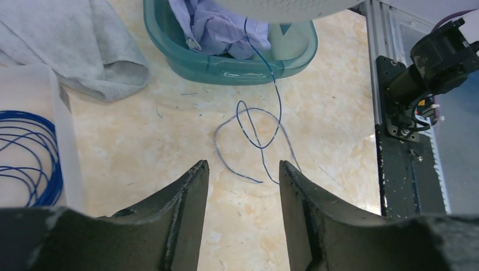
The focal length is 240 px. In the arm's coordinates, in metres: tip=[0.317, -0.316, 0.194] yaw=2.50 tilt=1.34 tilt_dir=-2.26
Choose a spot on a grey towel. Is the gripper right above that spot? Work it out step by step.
Grey towel: at (85, 51)
Going straight down, the gripper lands at: (216, 214)
Gap right in the image ≈ -0.189 m
Gap up in the image ≈ 0.192 m
Image right, in the arm's axes = (cos(yaw), sin(yaw)) = (cos(2.50), sin(2.50)) = (-0.801, 0.598)
Image up, in the arm's axes = (-sin(yaw), cos(yaw)) = (-0.598, -0.801)
Move = gap right · image right + gap up · image up = -0.189 · (-0.801, 0.598) + 0.192 · (-0.598, -0.801) = (0.037, -0.267) m
Goal = tip + move = (0.317, -0.316) + (0.037, -0.267) = (0.354, -0.583) m
Length of the move = √(0.037² + (-0.267)²) = 0.270 m
Lined up (within 0.02 m)? 0.270 ≥ 0.02, so no
